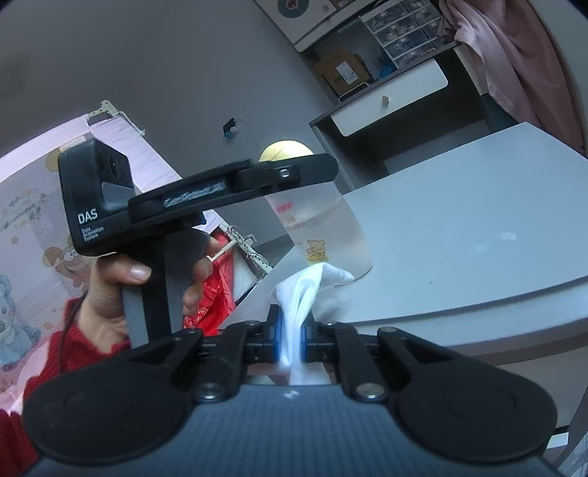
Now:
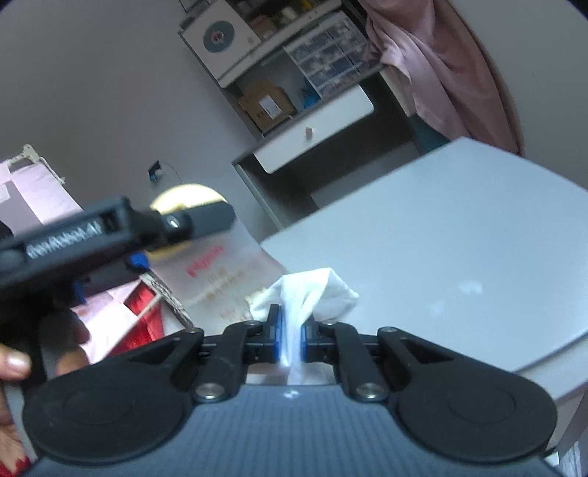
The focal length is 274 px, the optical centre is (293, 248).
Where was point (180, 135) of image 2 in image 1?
[256, 94]
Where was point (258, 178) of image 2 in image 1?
[334, 140]
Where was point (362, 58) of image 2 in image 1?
[437, 33]
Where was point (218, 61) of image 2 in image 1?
[293, 26]
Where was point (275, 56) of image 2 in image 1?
[351, 24]
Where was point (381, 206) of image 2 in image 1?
[449, 172]
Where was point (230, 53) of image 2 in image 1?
[306, 19]
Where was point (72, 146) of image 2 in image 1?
[144, 103]
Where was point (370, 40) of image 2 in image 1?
[444, 16]
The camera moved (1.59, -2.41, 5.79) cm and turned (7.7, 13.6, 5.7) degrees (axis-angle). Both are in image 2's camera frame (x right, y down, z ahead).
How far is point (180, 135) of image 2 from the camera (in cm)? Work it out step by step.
Same point in image 1: (256, 94)
Lens distortion: too large to triangulate
Estimated depth ~ 183.8 cm
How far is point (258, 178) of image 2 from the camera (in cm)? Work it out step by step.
Same point in image 1: (334, 140)
Lens distortion: too large to triangulate
Estimated depth ~ 141.6 cm
